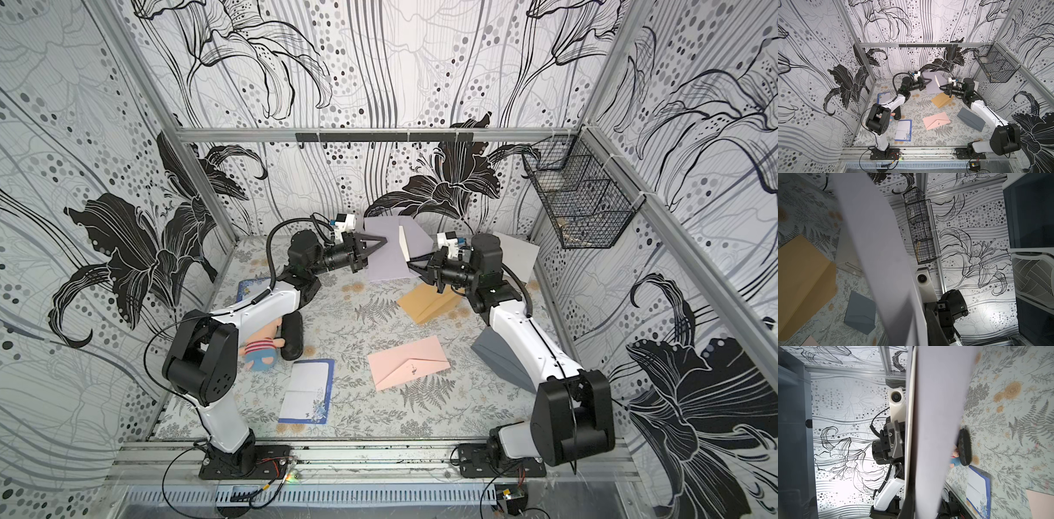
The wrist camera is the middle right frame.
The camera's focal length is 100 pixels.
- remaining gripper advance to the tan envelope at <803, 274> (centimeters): 16.2
